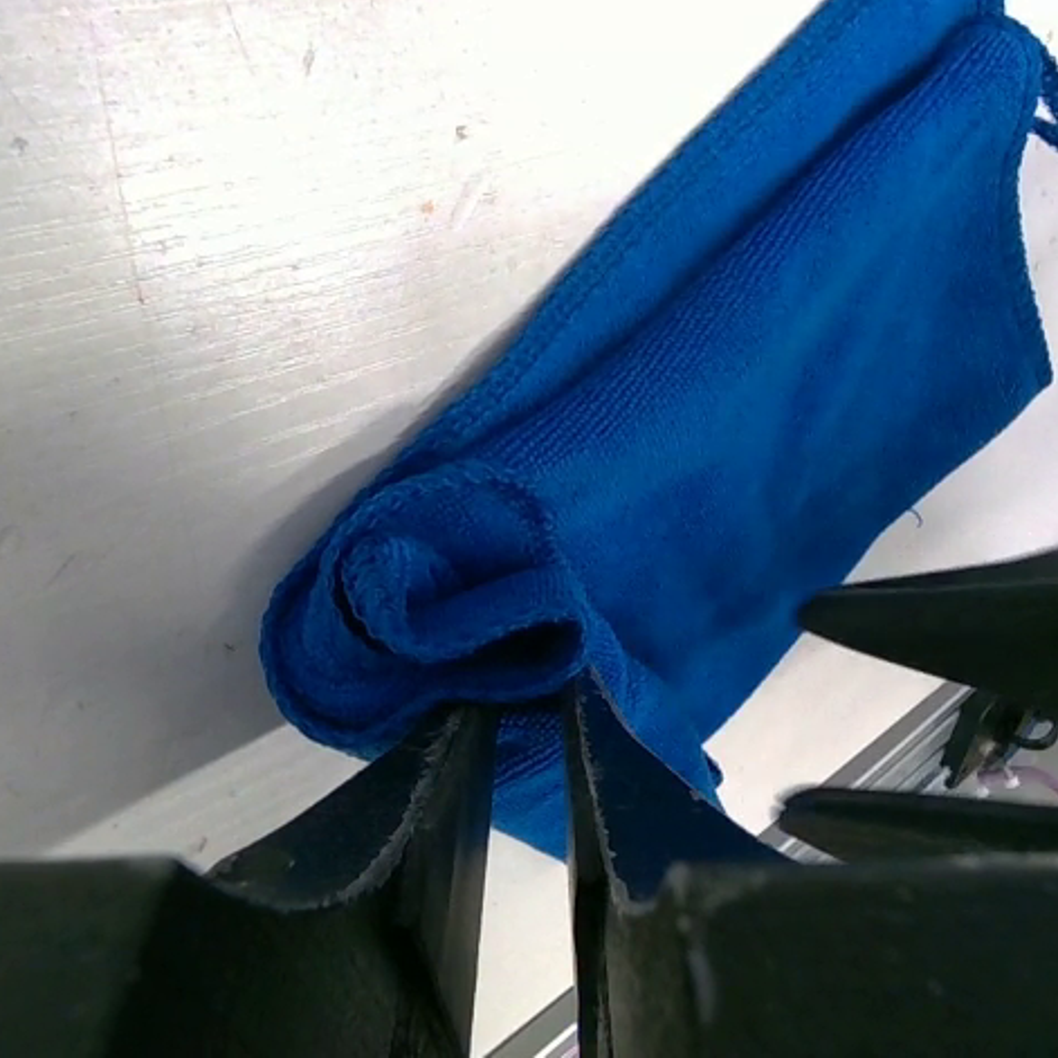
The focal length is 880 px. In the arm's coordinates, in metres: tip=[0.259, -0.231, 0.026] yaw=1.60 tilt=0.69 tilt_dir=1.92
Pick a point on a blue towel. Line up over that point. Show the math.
Blue towel: pixel (796, 329)
Going straight down, the gripper lands at: (473, 615)
Offset right in the image ≈ 0.070 m
Offset up in the image ≈ 0.039 m
Image right, in the arm's axes = (cos(yaw), sin(yaw)) = (cos(1.60), sin(1.60)) = (-0.029, 1.000)
Image up, in the arm's axes = (-sin(yaw), cos(yaw)) = (-1.000, -0.029)
Move = offset right * image right + offset up * image up = 0.070 * (-0.029, 1.000) + 0.039 * (-1.000, -0.029) = (-0.041, 0.069) m
Goal = tip + move = (0.259, -0.231) + (-0.041, 0.069) = (0.218, -0.162) m
Length of the move = sqrt((-0.041)^2 + 0.069^2) = 0.080 m
Already lined up (within 0.02 m)? 0.080 >= 0.02, so no
